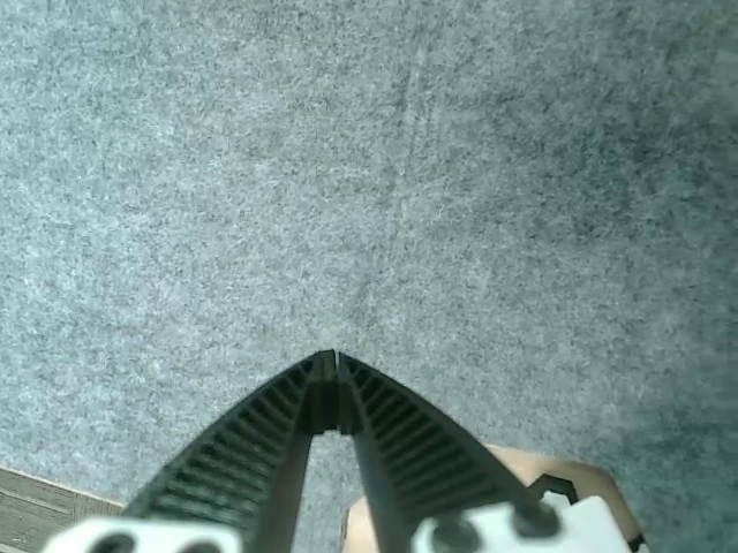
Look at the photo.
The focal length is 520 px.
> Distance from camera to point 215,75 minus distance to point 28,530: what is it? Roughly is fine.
-865 mm.
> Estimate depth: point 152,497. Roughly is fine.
83 mm.
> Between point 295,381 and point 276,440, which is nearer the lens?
Point 276,440.
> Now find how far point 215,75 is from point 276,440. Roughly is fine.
190 mm.
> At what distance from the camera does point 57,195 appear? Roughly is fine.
260 mm.
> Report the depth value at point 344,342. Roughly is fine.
247 mm.
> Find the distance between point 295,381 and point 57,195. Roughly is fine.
205 mm.
